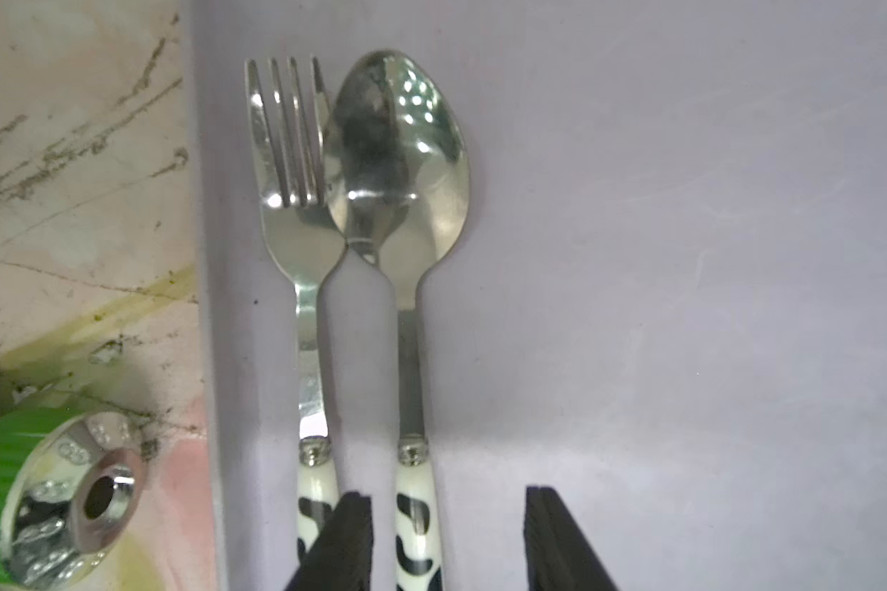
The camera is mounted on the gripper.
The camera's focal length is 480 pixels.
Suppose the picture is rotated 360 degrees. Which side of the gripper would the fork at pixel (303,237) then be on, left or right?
left
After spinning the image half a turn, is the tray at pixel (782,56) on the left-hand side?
yes
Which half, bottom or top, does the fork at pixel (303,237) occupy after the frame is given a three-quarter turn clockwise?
bottom
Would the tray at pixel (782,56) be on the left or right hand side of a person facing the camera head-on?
left
